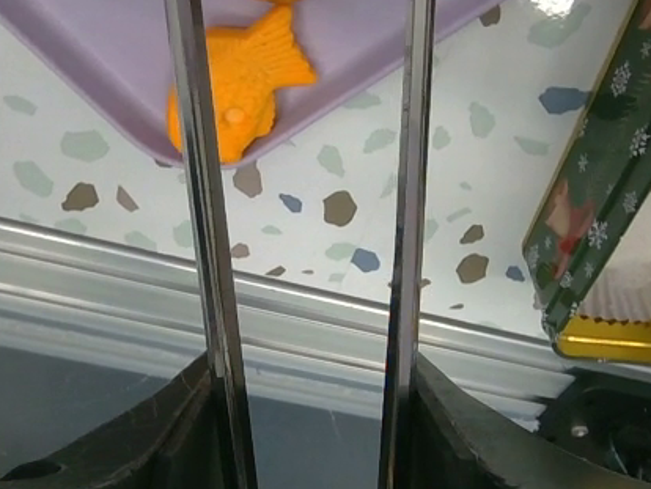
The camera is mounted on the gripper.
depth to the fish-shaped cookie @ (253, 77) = 207 mm
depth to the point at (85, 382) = 346 mm
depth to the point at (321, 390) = 346 mm
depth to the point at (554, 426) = 351 mm
